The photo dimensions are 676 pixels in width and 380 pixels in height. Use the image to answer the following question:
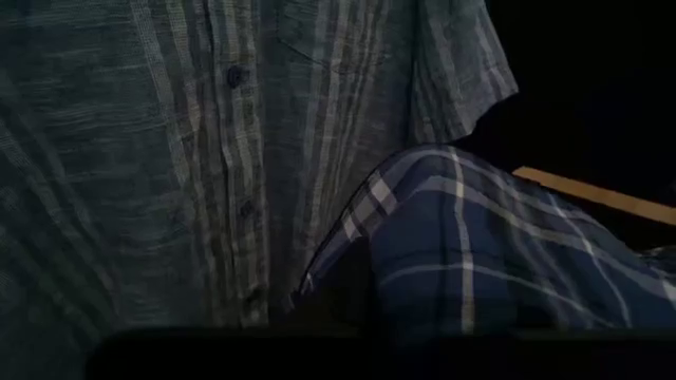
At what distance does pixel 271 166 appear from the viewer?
29.7 centimetres

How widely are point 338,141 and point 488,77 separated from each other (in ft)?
0.549

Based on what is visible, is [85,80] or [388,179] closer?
[388,179]

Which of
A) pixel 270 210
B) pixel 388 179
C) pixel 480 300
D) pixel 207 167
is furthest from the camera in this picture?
pixel 270 210

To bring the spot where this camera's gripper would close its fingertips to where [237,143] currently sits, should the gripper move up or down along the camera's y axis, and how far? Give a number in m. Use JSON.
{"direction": "up", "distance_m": 0.054}

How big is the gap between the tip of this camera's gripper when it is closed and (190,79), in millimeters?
152

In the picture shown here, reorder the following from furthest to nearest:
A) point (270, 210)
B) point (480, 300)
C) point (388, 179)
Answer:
point (270, 210) > point (388, 179) > point (480, 300)

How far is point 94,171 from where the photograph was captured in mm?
187

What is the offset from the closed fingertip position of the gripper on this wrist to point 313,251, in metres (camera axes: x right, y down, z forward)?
(-0.039, 0.042, 0.249)

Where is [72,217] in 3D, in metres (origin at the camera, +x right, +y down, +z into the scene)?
(-0.158, 0.014, 0.199)

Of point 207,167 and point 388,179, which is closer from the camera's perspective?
point 388,179

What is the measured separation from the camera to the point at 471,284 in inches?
2.85

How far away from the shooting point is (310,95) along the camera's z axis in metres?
0.289

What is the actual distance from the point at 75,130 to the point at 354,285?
0.179m

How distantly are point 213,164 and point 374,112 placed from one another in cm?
17.3

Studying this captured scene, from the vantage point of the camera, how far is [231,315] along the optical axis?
30.1 cm

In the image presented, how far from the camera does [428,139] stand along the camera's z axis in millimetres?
344

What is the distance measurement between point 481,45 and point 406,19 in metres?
0.082

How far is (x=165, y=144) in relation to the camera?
0.195 metres

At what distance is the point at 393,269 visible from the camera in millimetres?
80

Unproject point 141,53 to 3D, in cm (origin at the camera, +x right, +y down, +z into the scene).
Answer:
(-10.1, -7.1, 17.0)

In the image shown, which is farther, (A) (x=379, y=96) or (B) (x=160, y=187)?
(A) (x=379, y=96)

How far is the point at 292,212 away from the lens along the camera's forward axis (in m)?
0.326

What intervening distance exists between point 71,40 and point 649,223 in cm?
69.2

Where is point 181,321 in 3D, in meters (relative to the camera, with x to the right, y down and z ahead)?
(-0.122, 0.098, 0.260)

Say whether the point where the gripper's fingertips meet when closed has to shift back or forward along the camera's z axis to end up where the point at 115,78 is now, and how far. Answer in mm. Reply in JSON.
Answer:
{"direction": "forward", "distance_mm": 59}

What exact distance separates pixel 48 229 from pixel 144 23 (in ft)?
0.436
